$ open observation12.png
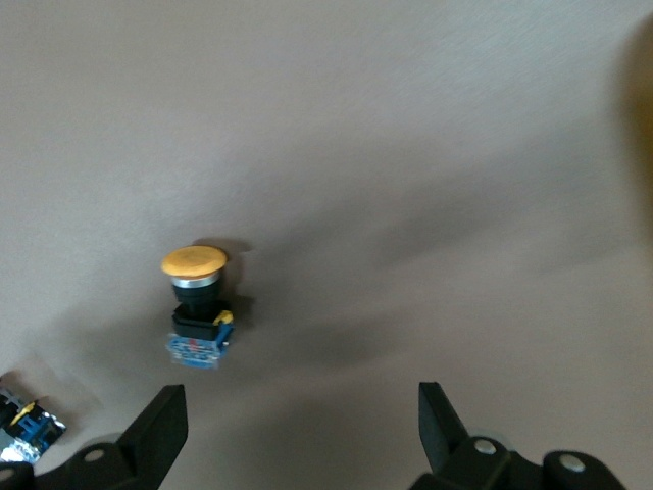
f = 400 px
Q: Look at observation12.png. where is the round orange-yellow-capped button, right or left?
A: left
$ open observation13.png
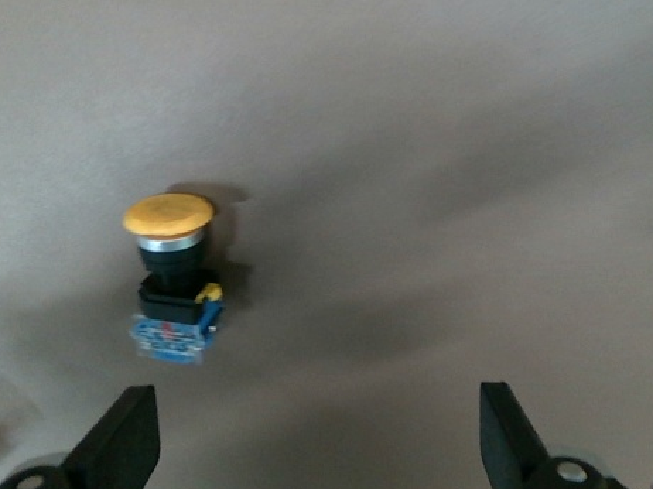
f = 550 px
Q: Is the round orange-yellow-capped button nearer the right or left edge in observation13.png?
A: left
